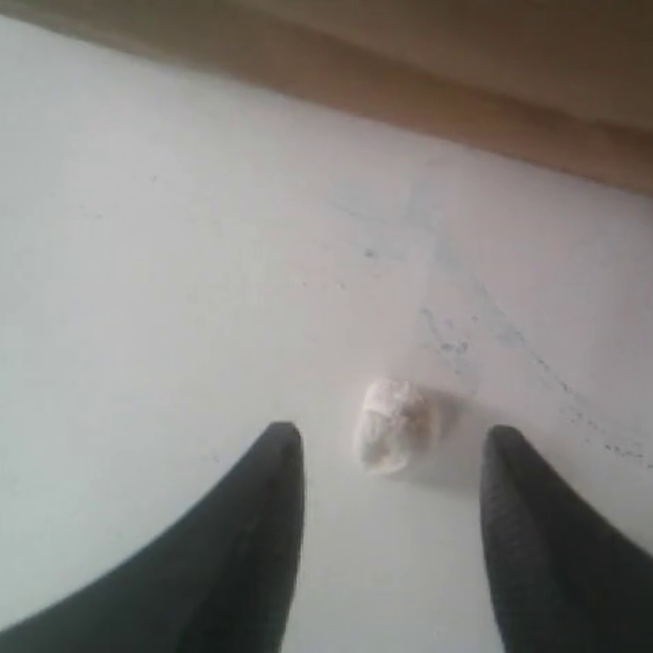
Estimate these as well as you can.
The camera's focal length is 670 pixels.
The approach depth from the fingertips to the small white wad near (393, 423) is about 1.3in.
